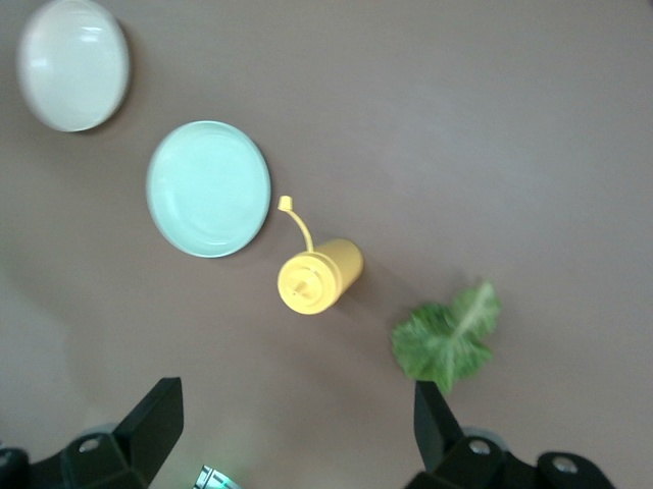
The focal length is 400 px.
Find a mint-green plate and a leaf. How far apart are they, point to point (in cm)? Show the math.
Mint-green plate: at (207, 175), depth ≈ 59.3 cm
Leaf: at (439, 346), depth ≈ 50.4 cm
Offset across the image ≈ 40.0 cm
Depth offset = 59.3 - 50.4 = 8.9 cm
Straight-line distance = √(offset across the image² + depth offset²) = √(40.0² + 8.9²) = 41.0 cm
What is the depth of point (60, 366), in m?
0.730
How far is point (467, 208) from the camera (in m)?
0.503
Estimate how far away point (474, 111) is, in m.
0.489
